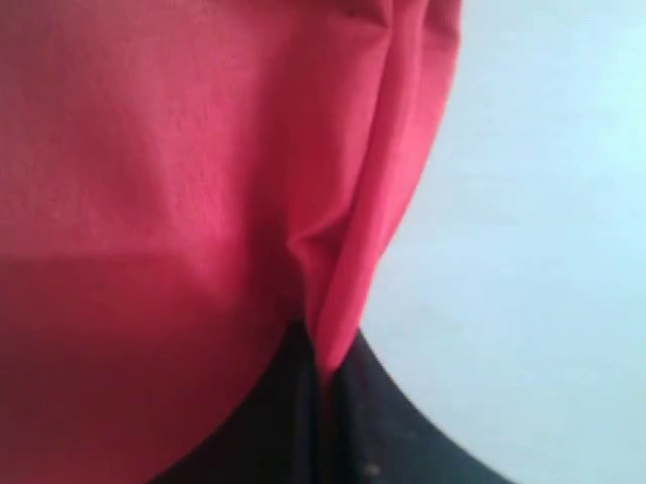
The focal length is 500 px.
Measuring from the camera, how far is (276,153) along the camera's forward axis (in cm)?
11.1

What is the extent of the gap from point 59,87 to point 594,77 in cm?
11.2

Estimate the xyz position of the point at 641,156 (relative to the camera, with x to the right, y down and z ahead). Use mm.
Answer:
(74, -15, 116)

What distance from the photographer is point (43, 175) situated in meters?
0.105

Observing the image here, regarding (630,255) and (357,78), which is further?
(630,255)

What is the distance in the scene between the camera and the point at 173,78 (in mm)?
103

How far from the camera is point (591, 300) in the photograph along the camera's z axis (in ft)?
0.421

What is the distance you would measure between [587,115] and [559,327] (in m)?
0.054

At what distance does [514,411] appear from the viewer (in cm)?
13.7

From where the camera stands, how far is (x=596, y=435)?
0.469 feet

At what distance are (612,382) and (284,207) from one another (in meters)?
0.103

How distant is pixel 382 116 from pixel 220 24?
3.8 cm

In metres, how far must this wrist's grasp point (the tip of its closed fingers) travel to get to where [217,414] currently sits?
0.031

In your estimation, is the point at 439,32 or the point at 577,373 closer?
the point at 439,32

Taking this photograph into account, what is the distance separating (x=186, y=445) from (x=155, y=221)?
58mm

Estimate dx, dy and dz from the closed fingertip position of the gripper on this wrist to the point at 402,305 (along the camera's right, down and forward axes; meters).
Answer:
(0.018, -0.013, 0.002)

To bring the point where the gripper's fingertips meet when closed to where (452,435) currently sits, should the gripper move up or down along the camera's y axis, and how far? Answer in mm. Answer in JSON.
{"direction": "down", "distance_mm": 25}

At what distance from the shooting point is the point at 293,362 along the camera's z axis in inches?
3.75

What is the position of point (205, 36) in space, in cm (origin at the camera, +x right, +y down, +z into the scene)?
(-2.4, -3.8, 10.2)

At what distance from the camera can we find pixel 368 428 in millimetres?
74

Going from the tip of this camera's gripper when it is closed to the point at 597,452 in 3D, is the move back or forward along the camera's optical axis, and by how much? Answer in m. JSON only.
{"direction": "forward", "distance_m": 0.025}

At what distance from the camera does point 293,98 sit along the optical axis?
4.25 inches

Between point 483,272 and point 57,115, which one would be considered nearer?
point 57,115

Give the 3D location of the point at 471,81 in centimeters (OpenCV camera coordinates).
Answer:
(3.2, -3.0, 10.7)
